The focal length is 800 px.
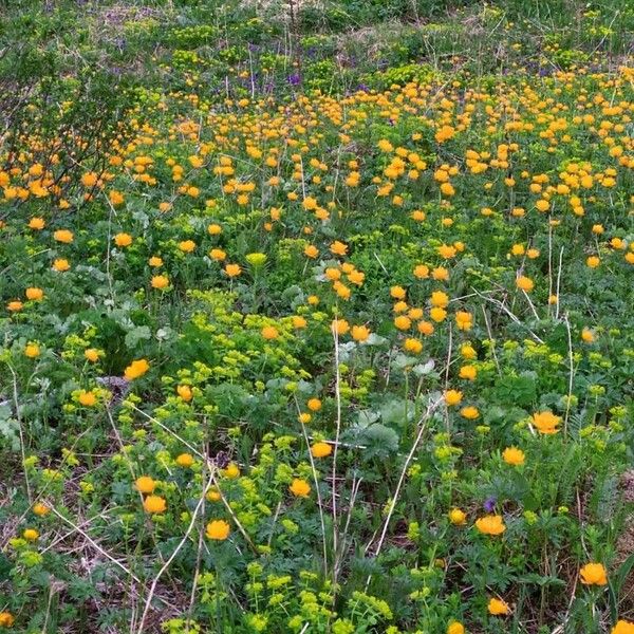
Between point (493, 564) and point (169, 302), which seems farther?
point (169, 302)

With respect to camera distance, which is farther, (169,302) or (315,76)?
(315,76)

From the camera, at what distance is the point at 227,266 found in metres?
3.68

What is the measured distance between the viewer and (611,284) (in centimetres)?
407

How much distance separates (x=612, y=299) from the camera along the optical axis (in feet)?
13.0

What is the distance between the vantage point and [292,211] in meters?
4.79

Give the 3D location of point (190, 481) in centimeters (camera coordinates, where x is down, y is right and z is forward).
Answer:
(52, -40, 252)

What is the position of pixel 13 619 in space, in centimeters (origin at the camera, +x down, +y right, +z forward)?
(78, -78, 206)

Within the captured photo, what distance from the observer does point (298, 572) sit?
2273mm

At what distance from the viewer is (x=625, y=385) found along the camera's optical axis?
11.0 feet

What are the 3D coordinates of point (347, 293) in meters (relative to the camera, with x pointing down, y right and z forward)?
(-0.10, 0.13, 3.50)

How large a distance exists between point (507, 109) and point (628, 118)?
965mm

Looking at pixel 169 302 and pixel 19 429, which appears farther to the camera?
pixel 169 302

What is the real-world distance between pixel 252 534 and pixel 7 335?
1439 millimetres

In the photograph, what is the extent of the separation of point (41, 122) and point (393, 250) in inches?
86.5

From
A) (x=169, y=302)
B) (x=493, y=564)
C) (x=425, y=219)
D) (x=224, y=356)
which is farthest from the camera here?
(x=425, y=219)

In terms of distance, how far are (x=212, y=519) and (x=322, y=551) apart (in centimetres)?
34

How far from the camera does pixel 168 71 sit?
29.6ft

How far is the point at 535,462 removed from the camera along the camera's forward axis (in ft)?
8.58

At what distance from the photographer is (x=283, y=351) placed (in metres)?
3.21

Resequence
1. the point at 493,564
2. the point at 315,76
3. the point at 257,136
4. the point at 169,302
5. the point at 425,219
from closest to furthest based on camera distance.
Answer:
1. the point at 493,564
2. the point at 169,302
3. the point at 425,219
4. the point at 257,136
5. the point at 315,76

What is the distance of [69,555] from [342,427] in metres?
1.05

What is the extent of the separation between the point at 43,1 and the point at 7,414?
9.68 metres
